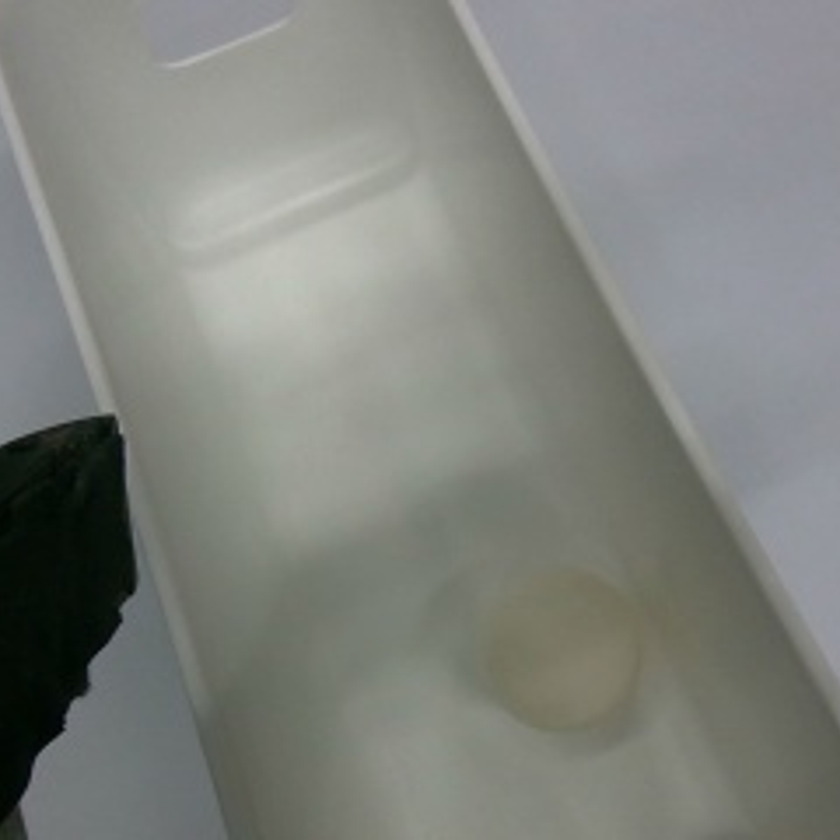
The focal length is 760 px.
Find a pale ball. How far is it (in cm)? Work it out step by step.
Pixel: (561, 645)
Endpoints: (477, 649), (642, 649)
Size in the image = 642 - 477 = 165 px
Physical size ~ 4.5 cm
Distance from the camera = focal length * physical size / size in the image = 760 * 4.5 / 165 = 20.7 cm
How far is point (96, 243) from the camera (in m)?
0.177
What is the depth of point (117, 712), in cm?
22.0
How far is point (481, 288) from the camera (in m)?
0.239
